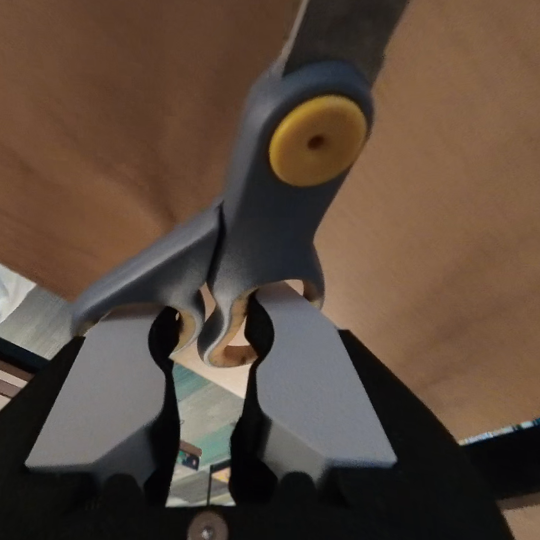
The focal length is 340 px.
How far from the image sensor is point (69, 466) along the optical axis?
0.180ft

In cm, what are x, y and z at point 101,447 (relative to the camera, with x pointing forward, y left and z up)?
(5.9, 3.2, -3.4)

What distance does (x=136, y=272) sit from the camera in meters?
0.085

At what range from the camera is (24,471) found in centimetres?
5.3

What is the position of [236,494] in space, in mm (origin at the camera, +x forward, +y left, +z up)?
(270, 30, -186)

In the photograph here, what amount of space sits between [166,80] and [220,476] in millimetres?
3587

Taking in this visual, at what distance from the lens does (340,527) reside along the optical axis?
1.99 inches

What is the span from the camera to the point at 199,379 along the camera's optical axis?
2.151m

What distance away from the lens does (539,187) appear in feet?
0.469

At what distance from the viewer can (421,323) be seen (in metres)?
0.184

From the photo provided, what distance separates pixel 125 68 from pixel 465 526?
0.140m

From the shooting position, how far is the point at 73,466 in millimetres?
55

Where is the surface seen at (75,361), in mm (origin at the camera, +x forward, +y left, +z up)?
(77, 49, -23)

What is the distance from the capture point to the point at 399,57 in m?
0.115

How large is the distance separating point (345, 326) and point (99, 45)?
158 millimetres
